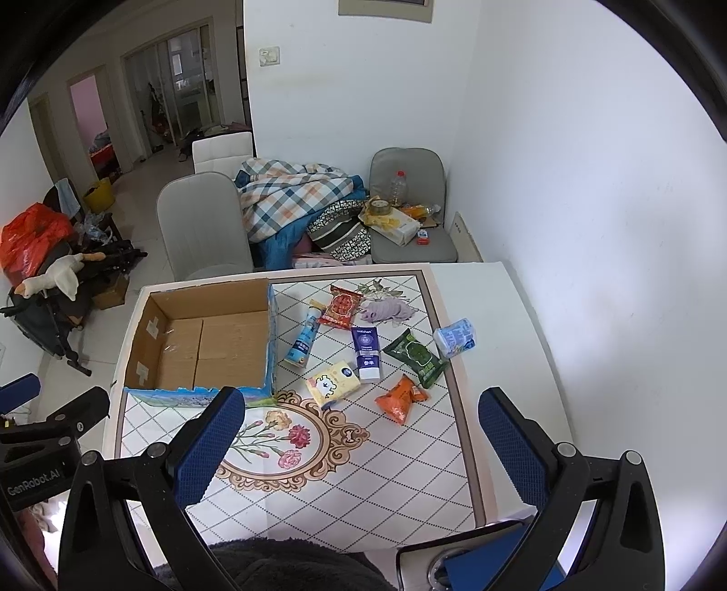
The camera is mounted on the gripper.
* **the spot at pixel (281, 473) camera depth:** 457 millimeters
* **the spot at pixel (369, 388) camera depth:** 574 millimeters
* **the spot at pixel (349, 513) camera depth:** 419 millimeters
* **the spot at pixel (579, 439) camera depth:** 480 millimeters
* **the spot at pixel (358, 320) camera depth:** 673 millimeters
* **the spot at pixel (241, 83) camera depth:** 2629 millimeters
